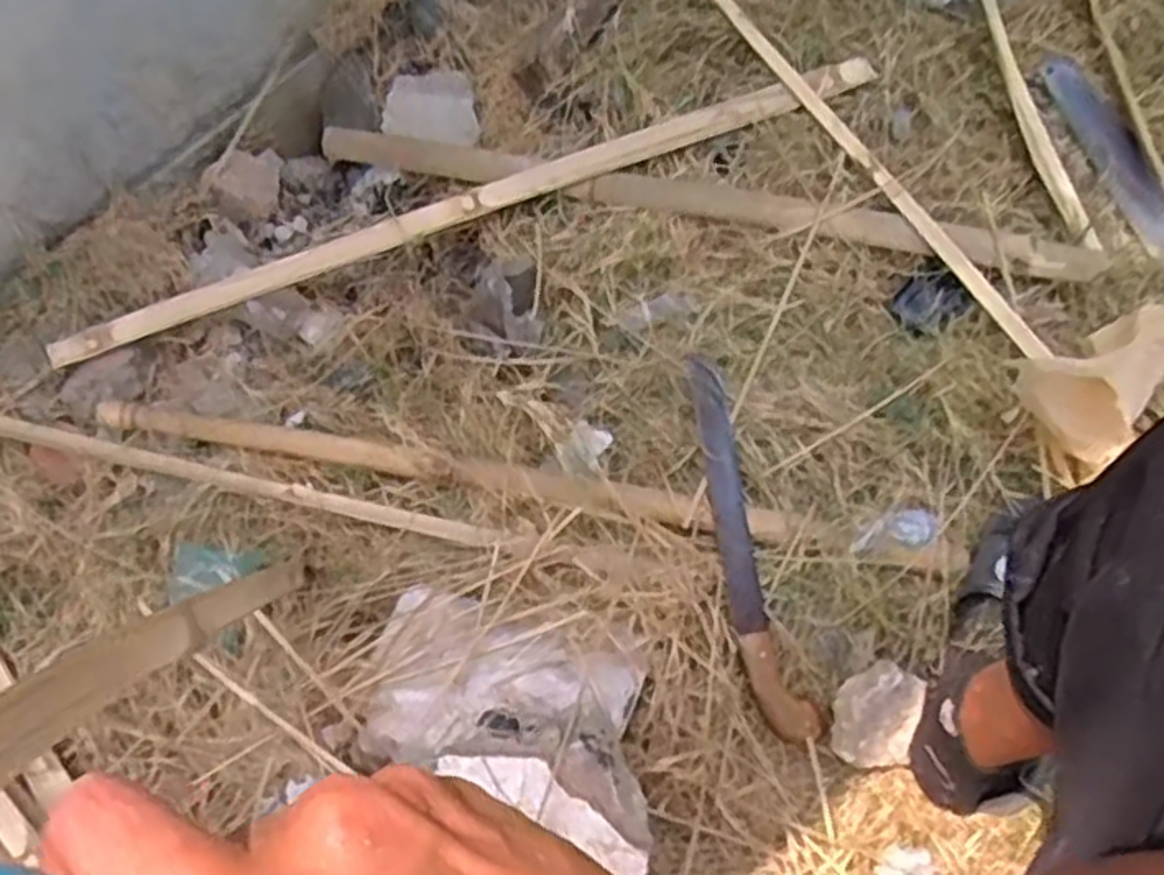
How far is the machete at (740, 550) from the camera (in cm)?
79.1
